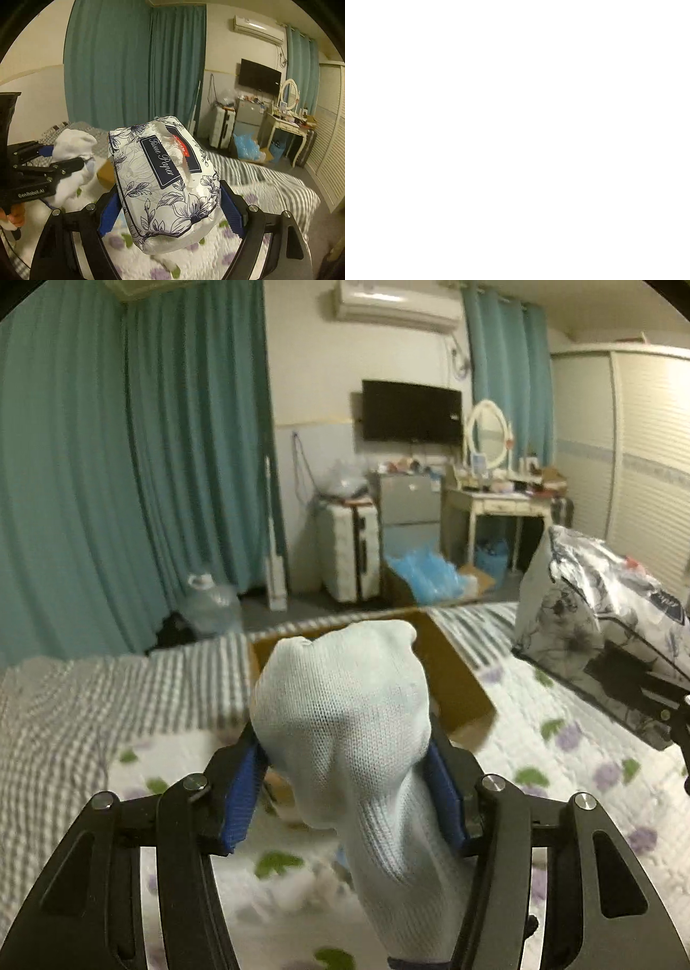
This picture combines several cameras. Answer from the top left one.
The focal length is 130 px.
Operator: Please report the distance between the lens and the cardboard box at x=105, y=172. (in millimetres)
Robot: 315 mm.
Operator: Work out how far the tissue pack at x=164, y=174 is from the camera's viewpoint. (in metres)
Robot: 0.094 m.
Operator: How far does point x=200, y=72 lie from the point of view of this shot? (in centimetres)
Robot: 184.2 cm.
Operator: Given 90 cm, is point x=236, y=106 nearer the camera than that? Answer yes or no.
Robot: No.
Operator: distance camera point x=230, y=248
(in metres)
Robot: 0.225 m.
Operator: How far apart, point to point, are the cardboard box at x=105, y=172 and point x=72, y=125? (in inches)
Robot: 28.1 in.
